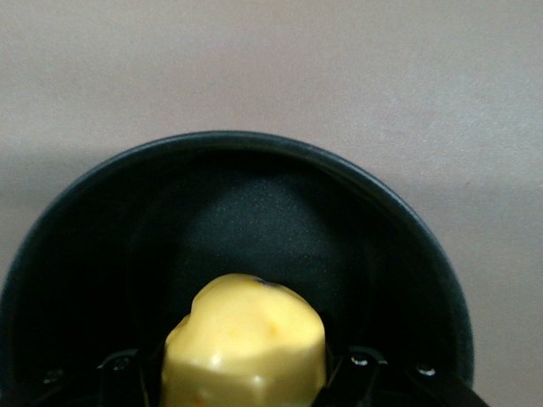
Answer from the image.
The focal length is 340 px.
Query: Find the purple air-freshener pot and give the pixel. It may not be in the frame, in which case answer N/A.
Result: N/A
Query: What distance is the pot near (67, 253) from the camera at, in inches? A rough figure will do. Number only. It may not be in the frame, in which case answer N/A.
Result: 5
